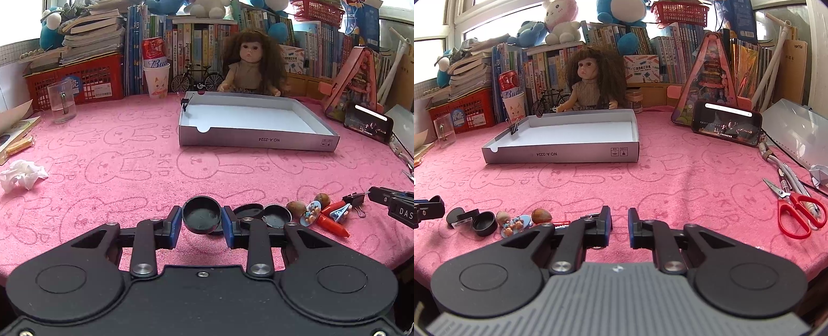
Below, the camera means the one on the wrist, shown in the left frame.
Query: Give me the difference in range between the painted charm at pixel (310, 213) and the black round cap at pixel (201, 214), the first being farther. Don't use digits.
Result: four centimetres
Query: Give me the difference in range between the grey cardboard box tray at pixel (258, 140) and the flat black lid at pixel (249, 210), the first being farther. Don't use digits.
Result: eleven centimetres
Query: Give me the difference in range between the pink terry cloth at pixel (124, 181) and the red pen at pixel (335, 227), the first being farther. Don't use digits.
Result: six centimetres
